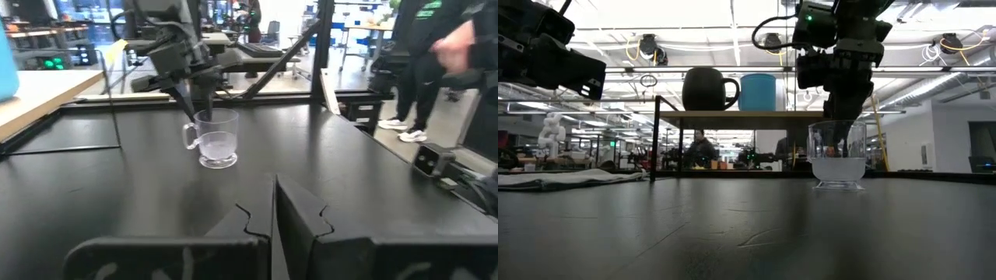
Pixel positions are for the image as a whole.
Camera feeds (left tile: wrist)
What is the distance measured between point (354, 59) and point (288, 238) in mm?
5177

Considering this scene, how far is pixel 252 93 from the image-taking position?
770 mm

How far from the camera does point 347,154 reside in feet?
1.572

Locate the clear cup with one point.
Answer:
[214,137]

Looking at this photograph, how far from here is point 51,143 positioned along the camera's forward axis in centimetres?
50.3

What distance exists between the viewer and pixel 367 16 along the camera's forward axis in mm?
4253

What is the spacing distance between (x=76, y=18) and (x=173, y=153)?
16.122 feet

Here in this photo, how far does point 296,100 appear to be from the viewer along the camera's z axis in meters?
0.786

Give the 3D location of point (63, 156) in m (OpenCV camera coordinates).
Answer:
(-0.347, 0.025, 0.461)

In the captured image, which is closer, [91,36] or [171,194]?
[171,194]

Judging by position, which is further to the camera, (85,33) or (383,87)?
(85,33)

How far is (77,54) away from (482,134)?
5.296 meters

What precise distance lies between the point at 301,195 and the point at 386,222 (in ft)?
0.966

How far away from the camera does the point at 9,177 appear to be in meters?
0.395

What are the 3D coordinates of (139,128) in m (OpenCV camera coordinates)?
(-0.257, -0.032, 0.576)

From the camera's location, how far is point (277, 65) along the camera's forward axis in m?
0.743

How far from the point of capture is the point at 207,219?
321 mm

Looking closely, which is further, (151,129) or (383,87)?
(383,87)
